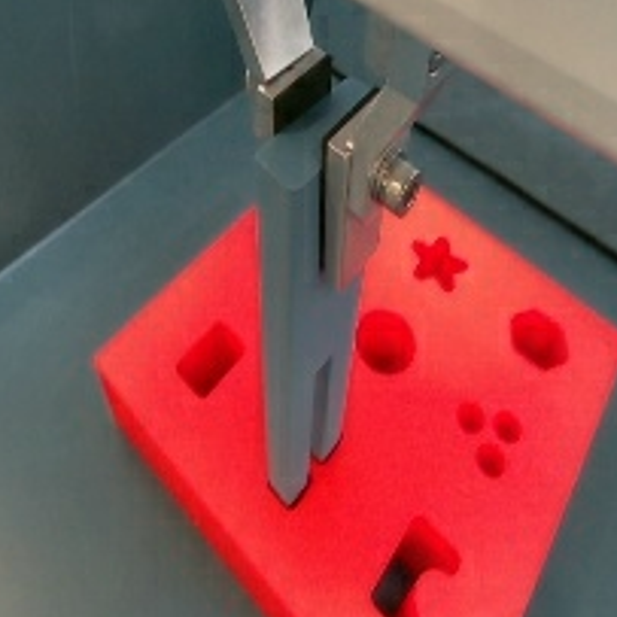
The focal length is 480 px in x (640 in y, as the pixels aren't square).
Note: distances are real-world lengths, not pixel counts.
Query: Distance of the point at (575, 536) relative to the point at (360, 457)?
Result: Approximately 5.7in.
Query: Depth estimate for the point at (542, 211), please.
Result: Approximately 16.7in.
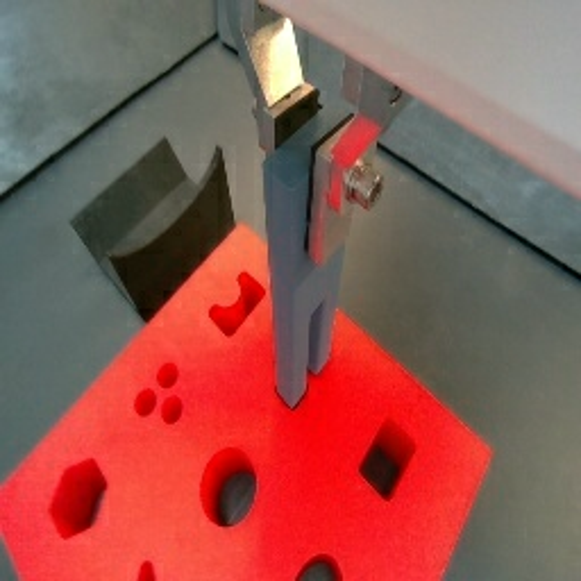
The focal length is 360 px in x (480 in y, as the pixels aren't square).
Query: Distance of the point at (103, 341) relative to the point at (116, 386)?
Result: Approximately 3.4in.
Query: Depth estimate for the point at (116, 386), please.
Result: Approximately 9.9in.
